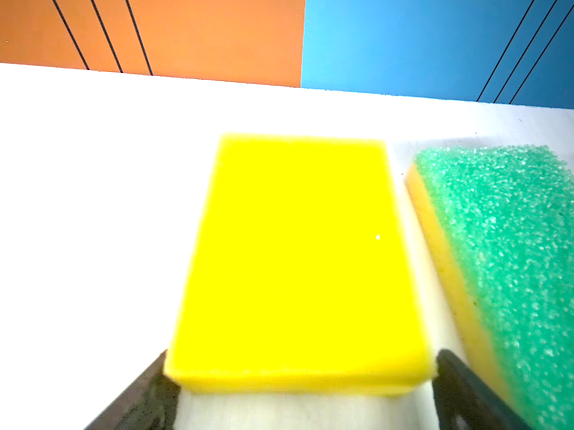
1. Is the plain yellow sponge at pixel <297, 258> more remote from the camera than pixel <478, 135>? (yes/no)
No.
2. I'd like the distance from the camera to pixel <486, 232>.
113 mm.
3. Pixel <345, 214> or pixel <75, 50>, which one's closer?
Pixel <345, 214>.
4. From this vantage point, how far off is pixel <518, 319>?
96 mm.
